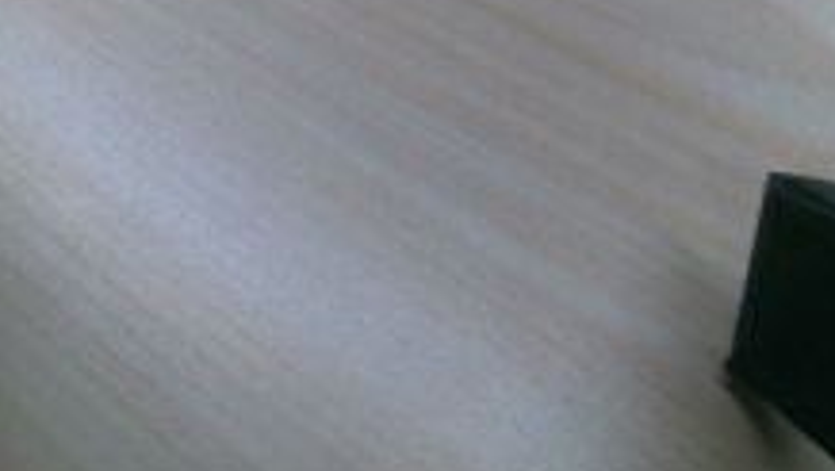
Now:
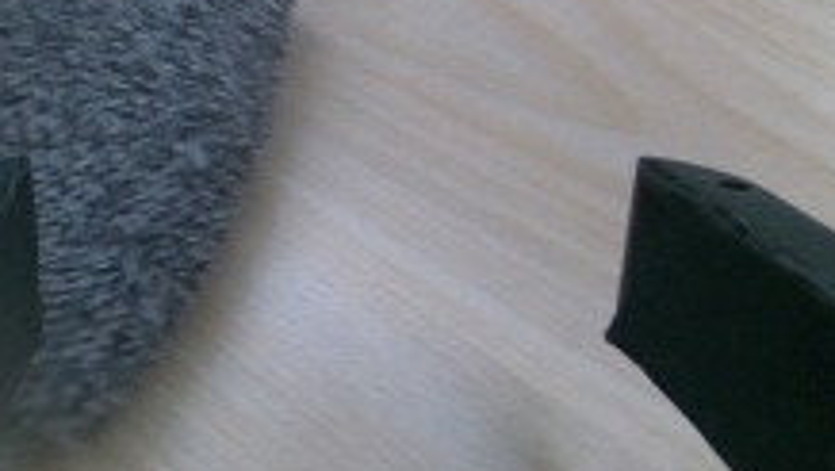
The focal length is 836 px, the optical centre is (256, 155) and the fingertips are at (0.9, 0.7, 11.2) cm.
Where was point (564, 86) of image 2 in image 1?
[733, 22]
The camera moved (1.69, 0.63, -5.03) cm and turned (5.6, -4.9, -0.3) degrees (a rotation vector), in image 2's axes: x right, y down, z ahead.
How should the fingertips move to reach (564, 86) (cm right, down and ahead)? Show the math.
In image 1: (733, 22)
Lens distortion: small
With the camera's turn undone = (733, 22) rotated by (-5.6, 4.9, 0.3) degrees = (827, 103)
Parallax in x = 827 − 564 = 263 px
Pixels from centre = 827 − 256 = 571 px
Depth = (focal length × move right − pixels from centre × move ahead) ÷ parallax = (836 × 1.69 − 571 × (-5.03)) ÷ 263 = (1412.84 − (-2872.13)) ÷ 263 = 4284.97 ÷ 263 = 16.3 cm
Right of the camera = (x − centre x) × depth ÷ focal length = (564 − 256) × 16.3 ÷ 836 = 6.0 cm
Down from the camera = (y − centre y) × depth ÷ focal length = (86 − 155) × 16.3 ÷ 836 = -1.3 cm
From the fingertips = (right, down, depth) − fingertips = (6.0, -1.3, 16.3) − (0.9, 0.7, 11.2) = (5.1, -2.0, 5.1) cm
Between the fingers? no
